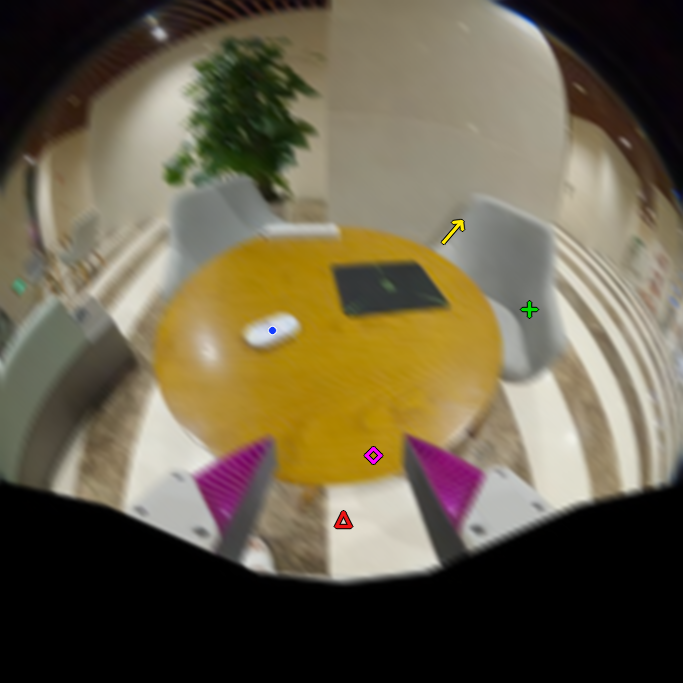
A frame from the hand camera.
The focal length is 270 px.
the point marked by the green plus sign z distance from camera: 1022 mm
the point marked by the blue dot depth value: 484 mm
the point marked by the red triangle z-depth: 896 mm
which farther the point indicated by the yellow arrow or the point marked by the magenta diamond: The point indicated by the yellow arrow
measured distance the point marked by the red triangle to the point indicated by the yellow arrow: 1431 mm
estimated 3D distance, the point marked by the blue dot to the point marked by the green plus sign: 1149 mm
